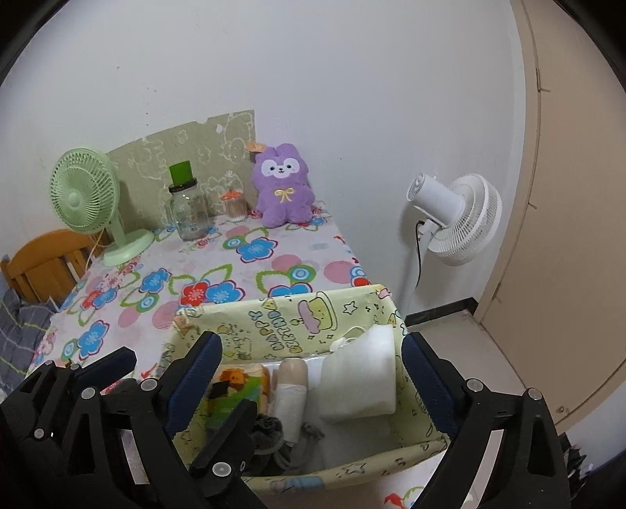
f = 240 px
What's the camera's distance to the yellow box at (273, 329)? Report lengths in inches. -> About 8.6 in.
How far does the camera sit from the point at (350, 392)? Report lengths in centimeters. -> About 16.8 cm.
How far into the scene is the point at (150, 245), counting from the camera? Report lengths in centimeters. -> About 54.3 cm.
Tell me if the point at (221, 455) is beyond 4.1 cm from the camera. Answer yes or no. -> Yes.
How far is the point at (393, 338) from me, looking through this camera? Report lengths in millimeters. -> About 175 mm.
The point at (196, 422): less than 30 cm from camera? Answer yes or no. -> Yes.
